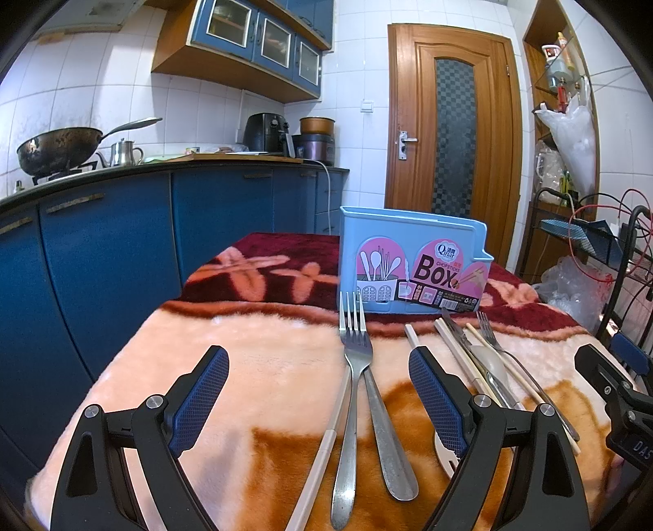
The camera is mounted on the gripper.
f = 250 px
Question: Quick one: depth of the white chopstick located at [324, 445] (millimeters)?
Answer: around 120 mm

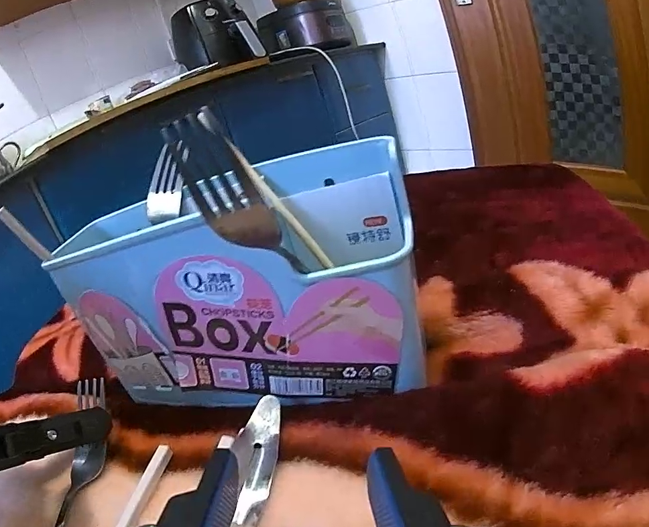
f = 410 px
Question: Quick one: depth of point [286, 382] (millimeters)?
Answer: around 190 mm

